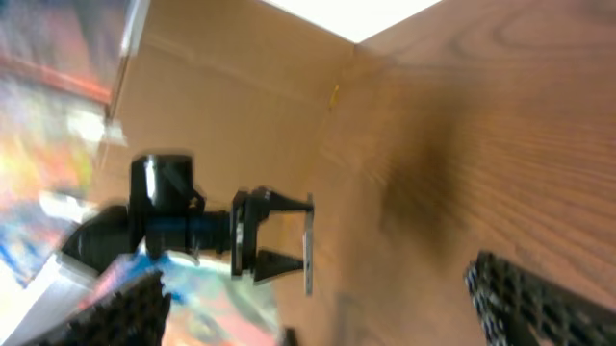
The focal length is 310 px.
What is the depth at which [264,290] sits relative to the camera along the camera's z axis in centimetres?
110.0

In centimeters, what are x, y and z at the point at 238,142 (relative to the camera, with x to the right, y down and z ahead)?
(-20.0, -8.6, 93.5)

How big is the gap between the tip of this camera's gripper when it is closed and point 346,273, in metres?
0.493

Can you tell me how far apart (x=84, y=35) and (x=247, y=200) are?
779 millimetres

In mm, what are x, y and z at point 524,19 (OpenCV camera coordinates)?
(252, -175, 355)

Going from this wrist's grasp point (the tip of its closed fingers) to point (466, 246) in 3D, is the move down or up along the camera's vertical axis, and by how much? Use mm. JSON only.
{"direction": "down", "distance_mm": 46}

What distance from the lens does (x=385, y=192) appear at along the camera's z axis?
1.716 feet

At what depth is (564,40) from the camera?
0.300 meters

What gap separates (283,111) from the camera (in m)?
0.938

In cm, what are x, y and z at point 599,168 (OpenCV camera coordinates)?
(22.8, -0.2, 24.0)

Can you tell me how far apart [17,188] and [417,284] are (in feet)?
3.480

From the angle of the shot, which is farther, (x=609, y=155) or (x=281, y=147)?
(x=281, y=147)

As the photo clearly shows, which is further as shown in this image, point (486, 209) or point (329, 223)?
point (329, 223)

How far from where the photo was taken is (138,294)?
3.28 inches

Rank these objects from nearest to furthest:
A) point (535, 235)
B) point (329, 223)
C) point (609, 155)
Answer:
point (609, 155)
point (535, 235)
point (329, 223)

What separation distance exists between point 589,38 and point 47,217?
3.957 feet

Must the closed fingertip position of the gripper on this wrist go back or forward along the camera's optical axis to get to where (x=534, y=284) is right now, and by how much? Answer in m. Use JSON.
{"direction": "back", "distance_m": 0.024}

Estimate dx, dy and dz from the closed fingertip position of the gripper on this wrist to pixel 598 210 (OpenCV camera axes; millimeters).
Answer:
(220, -6, 138)

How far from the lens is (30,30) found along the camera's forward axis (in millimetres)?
784

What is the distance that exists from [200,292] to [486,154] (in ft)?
3.274

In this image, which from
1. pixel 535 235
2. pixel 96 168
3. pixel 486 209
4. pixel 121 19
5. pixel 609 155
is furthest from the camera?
pixel 96 168

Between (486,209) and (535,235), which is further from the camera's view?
(486,209)

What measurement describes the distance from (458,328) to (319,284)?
367mm

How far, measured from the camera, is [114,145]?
87.8 cm

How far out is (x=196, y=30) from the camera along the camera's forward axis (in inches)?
33.35

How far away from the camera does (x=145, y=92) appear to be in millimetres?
859

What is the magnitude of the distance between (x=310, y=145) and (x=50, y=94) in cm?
72.1
